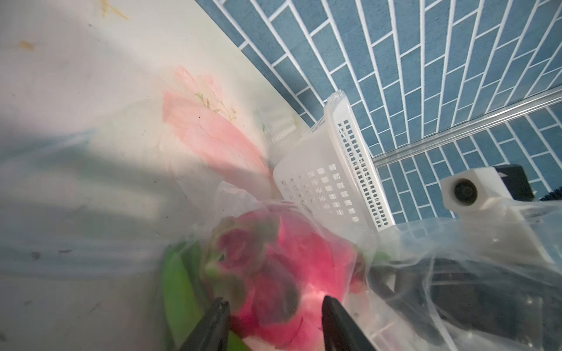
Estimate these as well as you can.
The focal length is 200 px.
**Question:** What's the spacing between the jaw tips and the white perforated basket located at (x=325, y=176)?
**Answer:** 15.1cm.

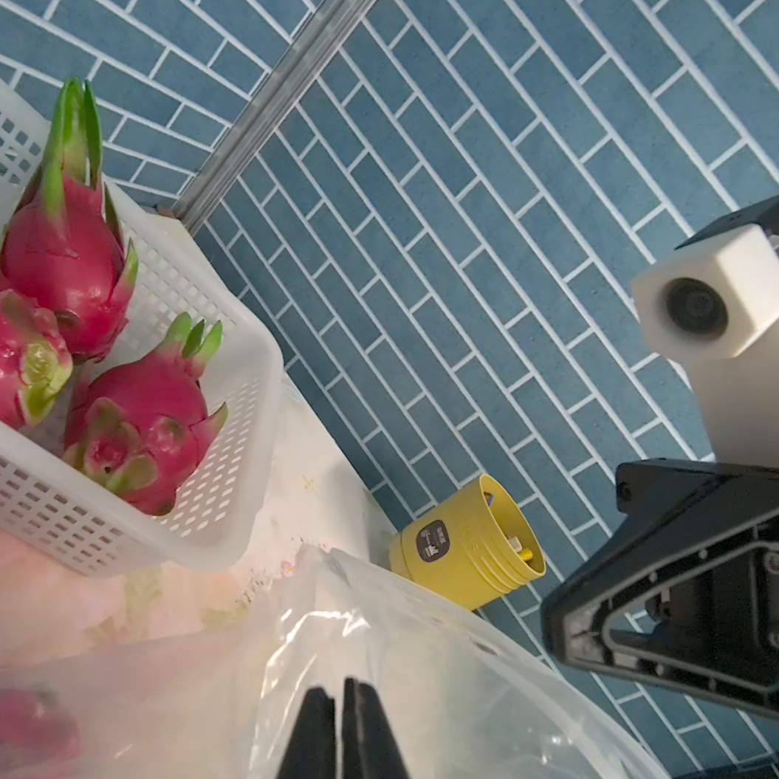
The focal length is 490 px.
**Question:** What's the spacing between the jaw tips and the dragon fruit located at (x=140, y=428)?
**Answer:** 23.6cm.

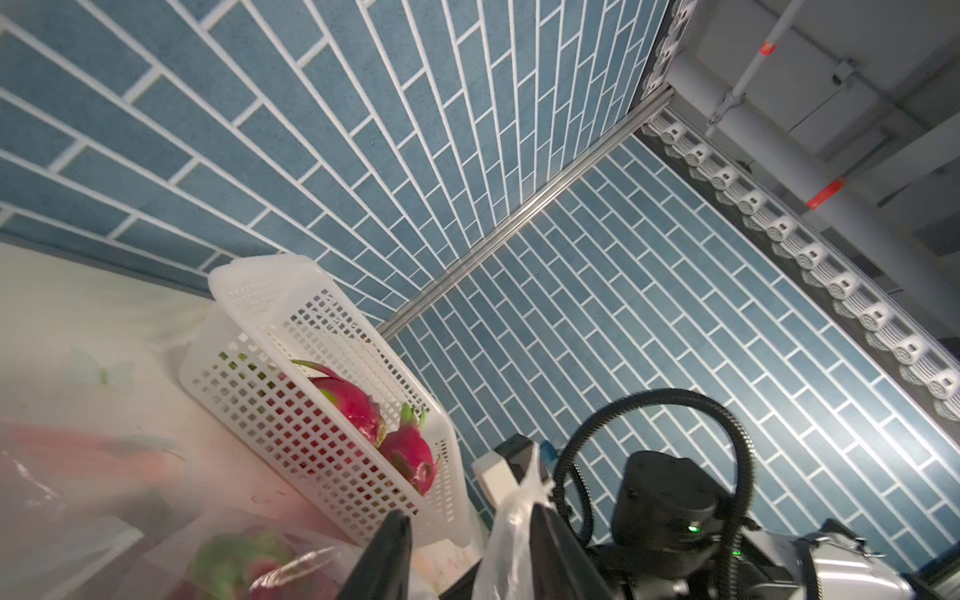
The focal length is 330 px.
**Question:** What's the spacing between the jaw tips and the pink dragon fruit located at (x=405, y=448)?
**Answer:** 32.7cm.

